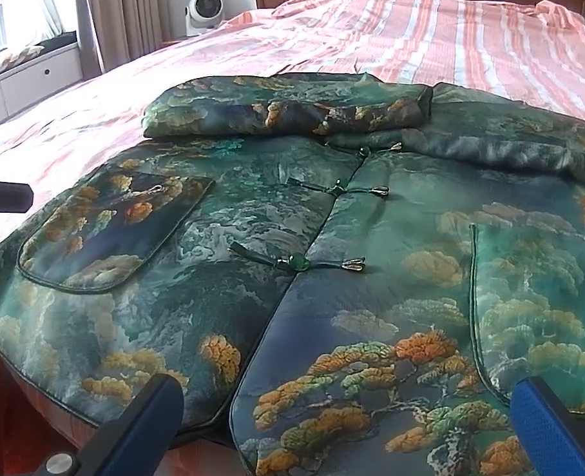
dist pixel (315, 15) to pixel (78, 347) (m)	1.59
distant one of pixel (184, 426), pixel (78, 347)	pixel (78, 347)
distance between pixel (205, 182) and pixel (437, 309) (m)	0.21
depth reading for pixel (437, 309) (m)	0.20
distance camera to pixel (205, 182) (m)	0.32
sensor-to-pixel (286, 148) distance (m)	0.37
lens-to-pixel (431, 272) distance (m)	0.22
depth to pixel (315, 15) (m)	1.45
